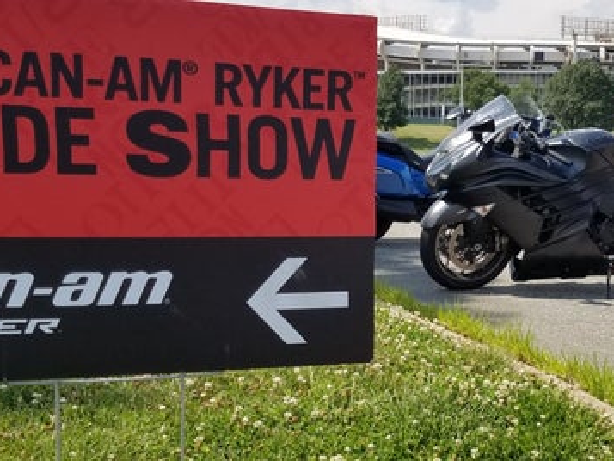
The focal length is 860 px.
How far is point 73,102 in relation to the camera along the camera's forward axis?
2251 mm

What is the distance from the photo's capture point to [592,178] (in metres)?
5.82

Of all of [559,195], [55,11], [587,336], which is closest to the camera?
[55,11]

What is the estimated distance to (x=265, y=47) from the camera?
2333mm

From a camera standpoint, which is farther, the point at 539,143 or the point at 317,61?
the point at 539,143

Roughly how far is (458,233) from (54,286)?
161 inches

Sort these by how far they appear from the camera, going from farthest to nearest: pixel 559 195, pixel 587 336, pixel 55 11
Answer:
pixel 559 195 → pixel 587 336 → pixel 55 11

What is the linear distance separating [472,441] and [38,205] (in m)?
1.64

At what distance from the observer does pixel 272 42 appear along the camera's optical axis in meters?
2.33

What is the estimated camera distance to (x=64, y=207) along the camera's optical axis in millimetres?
2280

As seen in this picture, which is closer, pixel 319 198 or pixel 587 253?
pixel 319 198

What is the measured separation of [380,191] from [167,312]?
6.11 m

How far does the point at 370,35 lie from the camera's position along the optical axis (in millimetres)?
2403

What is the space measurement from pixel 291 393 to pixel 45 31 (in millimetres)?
1898

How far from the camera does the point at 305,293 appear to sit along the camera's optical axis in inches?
95.6

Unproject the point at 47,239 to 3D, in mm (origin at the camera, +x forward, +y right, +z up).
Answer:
(2287, -657, -24)

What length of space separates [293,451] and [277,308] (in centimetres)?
77

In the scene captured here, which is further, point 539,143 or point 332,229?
point 539,143

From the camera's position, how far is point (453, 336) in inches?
179

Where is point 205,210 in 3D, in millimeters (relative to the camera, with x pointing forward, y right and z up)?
(2343, -267, 53)

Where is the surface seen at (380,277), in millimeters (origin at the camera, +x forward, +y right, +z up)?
(6934, 598, -382)

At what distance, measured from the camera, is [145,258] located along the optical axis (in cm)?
234

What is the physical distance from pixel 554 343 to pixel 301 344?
8.57 ft
